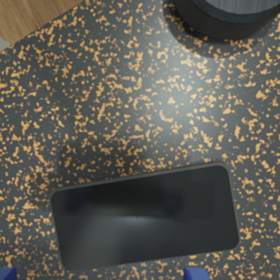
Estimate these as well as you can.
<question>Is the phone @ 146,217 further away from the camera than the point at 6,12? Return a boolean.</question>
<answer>false</answer>
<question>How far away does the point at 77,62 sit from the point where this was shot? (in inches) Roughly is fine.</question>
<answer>around 7 inches</answer>
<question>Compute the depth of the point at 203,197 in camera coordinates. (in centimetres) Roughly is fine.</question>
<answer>around 18 centimetres</answer>
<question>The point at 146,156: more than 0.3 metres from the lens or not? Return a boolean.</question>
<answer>false</answer>
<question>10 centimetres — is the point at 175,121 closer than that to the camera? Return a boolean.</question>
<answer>false</answer>
